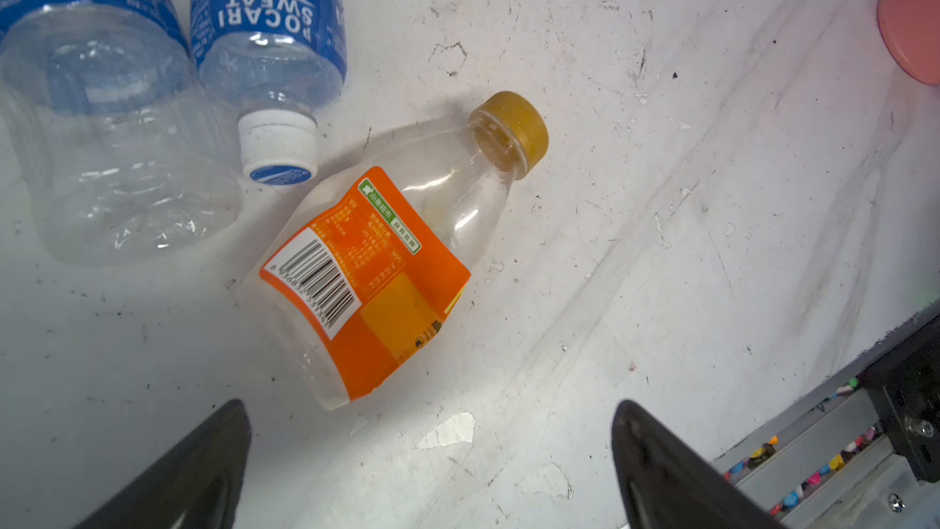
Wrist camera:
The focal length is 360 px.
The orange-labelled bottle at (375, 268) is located 3 in from the end effector's fingertips.
